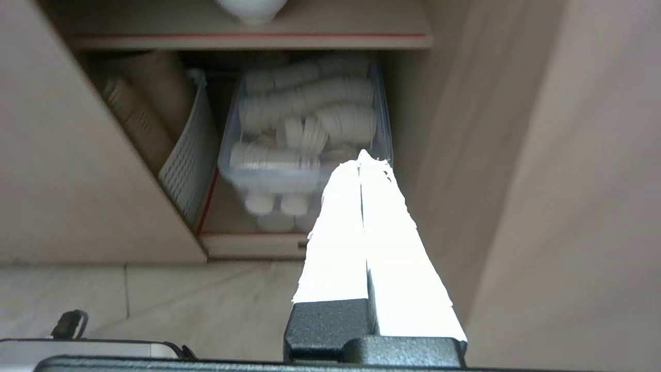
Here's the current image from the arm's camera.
**Question:** What is the depth value of point column 188, row 41, in cm? Just the number.
**Answer:** 44.4

**Question:** Give a pixel on a shelf, and its distance along the optical axis in cm.
**Answer:** column 248, row 35, 44.3cm

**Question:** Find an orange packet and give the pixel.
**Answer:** orange packet not found

**Question:** If you stretched a string from point column 568, row 309 straight to point column 222, row 81, how long would it be, in cm? Just the number.
**Answer:** 92.2

